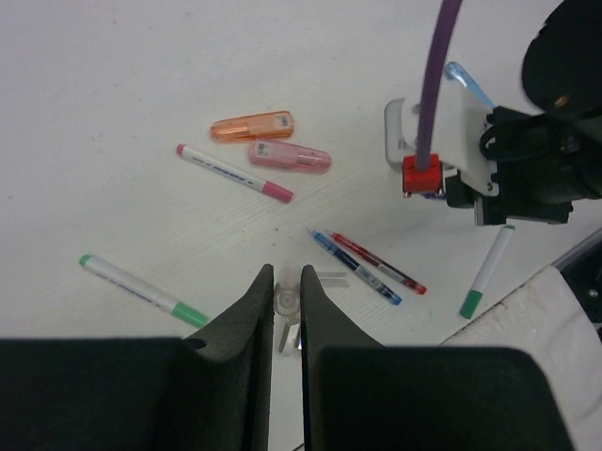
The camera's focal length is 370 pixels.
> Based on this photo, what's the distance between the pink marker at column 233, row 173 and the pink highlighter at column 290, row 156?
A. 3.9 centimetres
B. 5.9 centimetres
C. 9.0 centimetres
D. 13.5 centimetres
B.
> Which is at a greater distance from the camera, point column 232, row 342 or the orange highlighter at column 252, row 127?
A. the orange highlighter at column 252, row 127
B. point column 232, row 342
A.
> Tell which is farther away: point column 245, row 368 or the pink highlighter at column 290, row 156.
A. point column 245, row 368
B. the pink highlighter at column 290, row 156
B.
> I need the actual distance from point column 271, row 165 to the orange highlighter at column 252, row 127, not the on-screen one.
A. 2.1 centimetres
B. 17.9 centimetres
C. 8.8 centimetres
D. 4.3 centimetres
D.
